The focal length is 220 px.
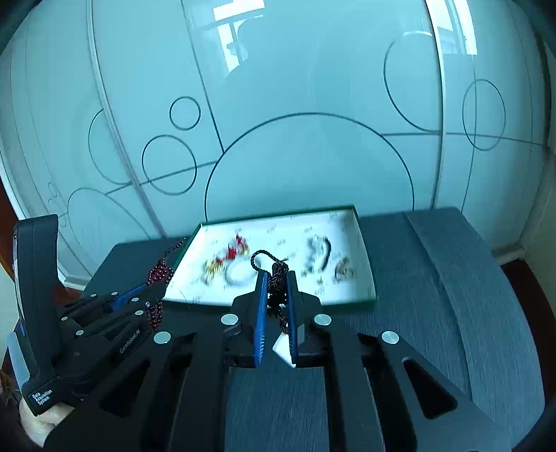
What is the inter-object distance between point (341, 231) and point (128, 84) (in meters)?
0.551

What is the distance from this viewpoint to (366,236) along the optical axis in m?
0.377

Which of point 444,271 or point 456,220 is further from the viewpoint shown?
point 456,220

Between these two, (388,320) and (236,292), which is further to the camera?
(236,292)

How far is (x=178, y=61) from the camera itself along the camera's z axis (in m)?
0.291

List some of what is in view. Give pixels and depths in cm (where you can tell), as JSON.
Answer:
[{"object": "beads", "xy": [159, 272], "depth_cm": 20.4}, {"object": "white square pendant", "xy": [284, 347]}, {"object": "tray", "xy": [192, 289], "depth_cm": 35.5}, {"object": "white bangle", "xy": [238, 275]}]

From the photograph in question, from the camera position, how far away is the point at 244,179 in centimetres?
44.4

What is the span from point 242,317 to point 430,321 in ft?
0.900

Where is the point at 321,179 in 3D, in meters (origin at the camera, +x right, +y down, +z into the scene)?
(0.089, -0.095, 0.427)

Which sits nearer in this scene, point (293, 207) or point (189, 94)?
point (189, 94)

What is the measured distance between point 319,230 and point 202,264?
0.787 feet

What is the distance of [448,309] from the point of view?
220 millimetres

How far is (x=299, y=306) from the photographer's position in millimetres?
90

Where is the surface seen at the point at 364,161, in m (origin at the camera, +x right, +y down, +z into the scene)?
(0.172, -0.128, 0.395)

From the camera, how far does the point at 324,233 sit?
1.326ft

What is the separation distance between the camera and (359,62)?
278mm

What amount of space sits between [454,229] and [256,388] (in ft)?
1.441

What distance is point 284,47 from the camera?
0.907 feet
